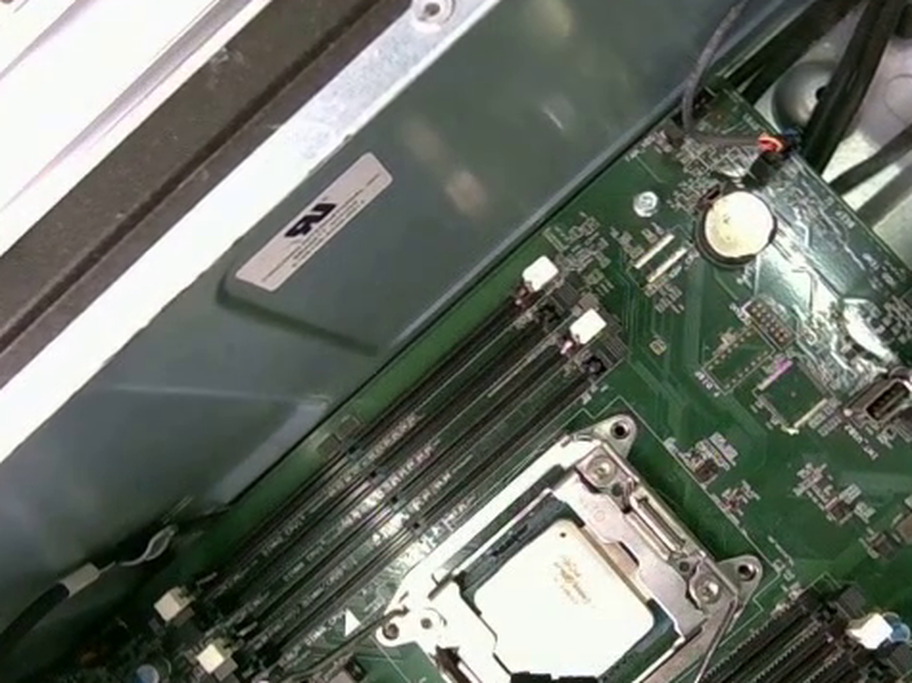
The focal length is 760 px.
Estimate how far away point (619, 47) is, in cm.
16.5
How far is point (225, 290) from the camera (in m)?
0.124
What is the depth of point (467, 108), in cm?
13.4
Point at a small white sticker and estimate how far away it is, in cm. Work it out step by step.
Pixel: (365, 181)
Endpoints: (251, 284), (381, 164)
Span in the image = √((381 - 251)² + (284 - 164)²) = 177 px
Physical span ≈ 3.0 cm
Distance from the camera = focal length · physical span / span in the image = 760 · 3.0 / 177 = 12.9 cm
